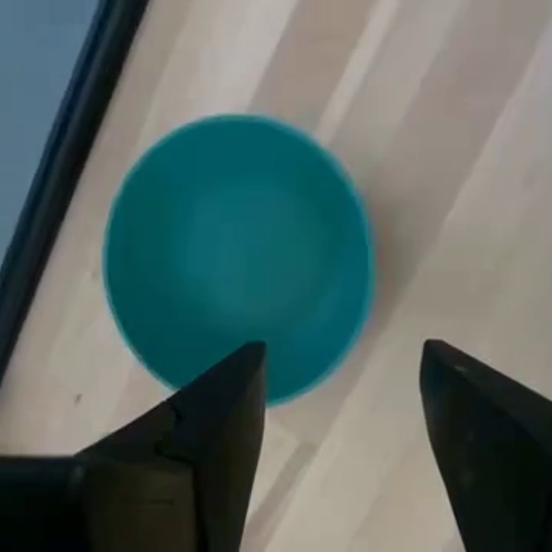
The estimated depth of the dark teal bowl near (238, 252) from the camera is 0.323 m.
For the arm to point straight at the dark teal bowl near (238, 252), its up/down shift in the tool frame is 0.038 m down.
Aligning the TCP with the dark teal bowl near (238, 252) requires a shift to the left.
